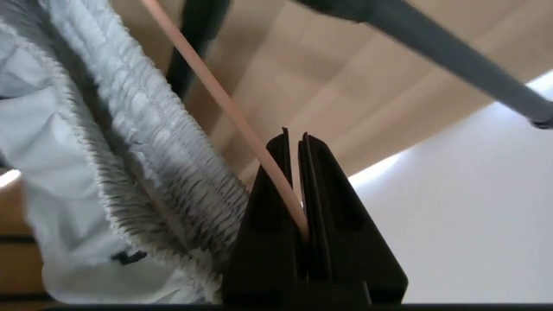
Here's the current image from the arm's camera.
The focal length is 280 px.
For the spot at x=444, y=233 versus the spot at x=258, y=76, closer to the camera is the spot at x=258, y=76.
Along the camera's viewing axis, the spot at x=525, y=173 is 63 centimetres out.
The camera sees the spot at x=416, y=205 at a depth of 85 centimetres.
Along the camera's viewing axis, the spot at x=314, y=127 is 83 centimetres out.
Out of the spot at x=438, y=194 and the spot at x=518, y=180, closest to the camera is the spot at x=518, y=180.
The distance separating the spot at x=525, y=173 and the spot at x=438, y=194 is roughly 21 centimetres.
